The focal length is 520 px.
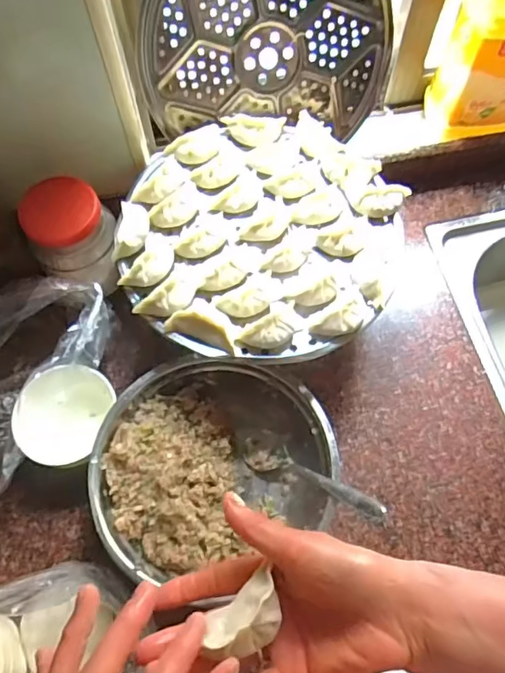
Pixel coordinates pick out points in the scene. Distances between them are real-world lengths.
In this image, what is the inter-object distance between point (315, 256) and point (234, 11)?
28.8 cm

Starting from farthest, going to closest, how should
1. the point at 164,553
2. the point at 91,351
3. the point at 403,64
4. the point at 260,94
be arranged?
the point at 403,64 → the point at 260,94 → the point at 91,351 → the point at 164,553

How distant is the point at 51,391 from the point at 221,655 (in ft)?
1.157

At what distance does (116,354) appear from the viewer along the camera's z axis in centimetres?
63.4

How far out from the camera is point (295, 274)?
55.6cm

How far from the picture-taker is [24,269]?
1.933 feet

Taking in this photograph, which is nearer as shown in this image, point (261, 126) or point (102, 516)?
point (102, 516)

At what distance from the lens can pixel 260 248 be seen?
0.559m

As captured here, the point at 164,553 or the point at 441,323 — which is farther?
the point at 441,323

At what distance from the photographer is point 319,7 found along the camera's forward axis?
588 mm

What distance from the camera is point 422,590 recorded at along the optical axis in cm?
29.1

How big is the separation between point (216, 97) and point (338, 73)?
15.2 centimetres

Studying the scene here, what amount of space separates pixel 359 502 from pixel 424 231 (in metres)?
0.402

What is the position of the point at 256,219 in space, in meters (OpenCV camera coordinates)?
(0.005, -0.127, 0.563)

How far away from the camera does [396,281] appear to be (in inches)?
26.46

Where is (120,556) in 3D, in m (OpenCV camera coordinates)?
(-0.123, 0.206, 0.486)

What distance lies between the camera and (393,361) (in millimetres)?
632

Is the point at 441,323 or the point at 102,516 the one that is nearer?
the point at 102,516

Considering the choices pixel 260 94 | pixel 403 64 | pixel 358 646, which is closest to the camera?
pixel 358 646

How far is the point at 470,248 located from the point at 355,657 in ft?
1.871

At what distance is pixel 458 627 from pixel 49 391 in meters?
0.444

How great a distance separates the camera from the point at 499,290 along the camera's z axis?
1066 millimetres

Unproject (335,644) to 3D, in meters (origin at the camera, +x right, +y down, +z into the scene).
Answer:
(0.048, 0.178, 0.300)
